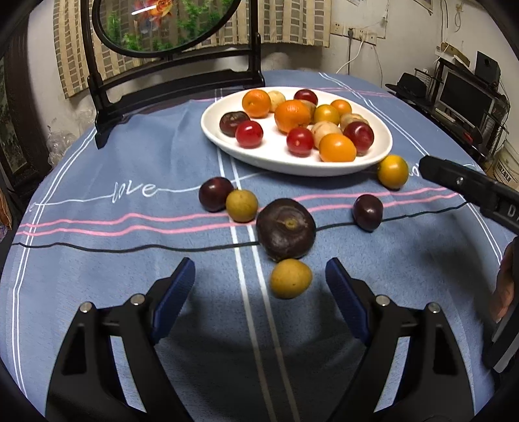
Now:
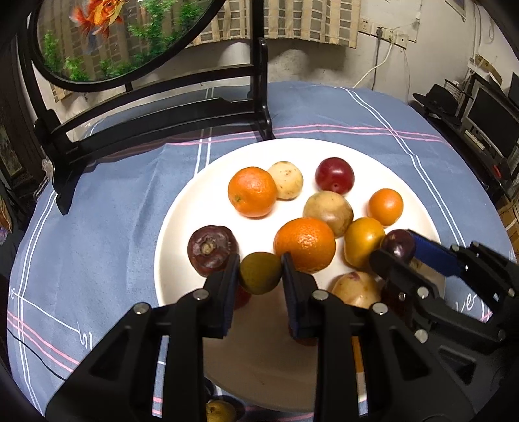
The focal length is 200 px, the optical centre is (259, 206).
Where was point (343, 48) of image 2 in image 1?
[319, 48]
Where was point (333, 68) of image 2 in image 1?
[312, 67]
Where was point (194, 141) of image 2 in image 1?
[210, 98]
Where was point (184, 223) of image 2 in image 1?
[215, 116]
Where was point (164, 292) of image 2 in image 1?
[207, 131]
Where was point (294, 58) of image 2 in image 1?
[278, 60]
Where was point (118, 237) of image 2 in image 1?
[161, 135]
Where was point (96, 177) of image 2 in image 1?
[132, 122]
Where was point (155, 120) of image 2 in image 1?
[185, 82]
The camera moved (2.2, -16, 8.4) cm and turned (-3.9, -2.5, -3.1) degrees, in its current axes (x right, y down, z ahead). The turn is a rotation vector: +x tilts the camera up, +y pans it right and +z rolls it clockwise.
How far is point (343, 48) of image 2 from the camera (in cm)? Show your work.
In image 1: (319, 48)
Lens distortion: too large to triangulate
Depth ≈ 64.0 cm
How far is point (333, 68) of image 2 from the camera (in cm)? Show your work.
In image 1: (312, 67)
Lens distortion: too large to triangulate
Depth ≈ 73.1 cm
